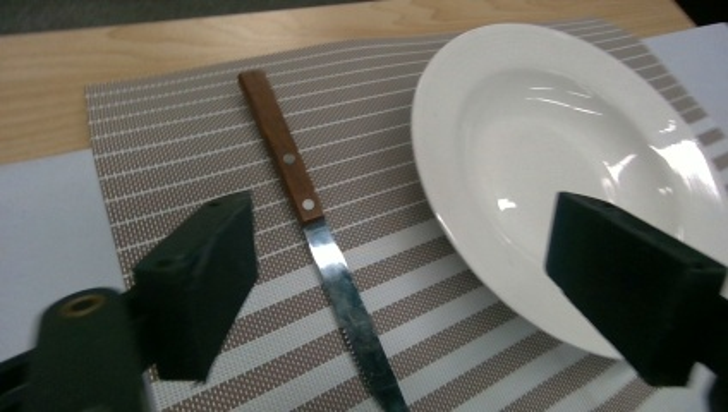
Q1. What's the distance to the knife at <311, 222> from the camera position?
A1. It's roughly 0.198 metres from the lens.

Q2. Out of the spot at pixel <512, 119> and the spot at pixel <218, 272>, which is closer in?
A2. The spot at pixel <218, 272>, I think.

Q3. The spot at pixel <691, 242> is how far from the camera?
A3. 0.224 metres.

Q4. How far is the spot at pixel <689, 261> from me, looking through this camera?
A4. Around 0.067 metres.

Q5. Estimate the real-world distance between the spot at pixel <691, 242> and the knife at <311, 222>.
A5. Best guess: 0.227 metres.

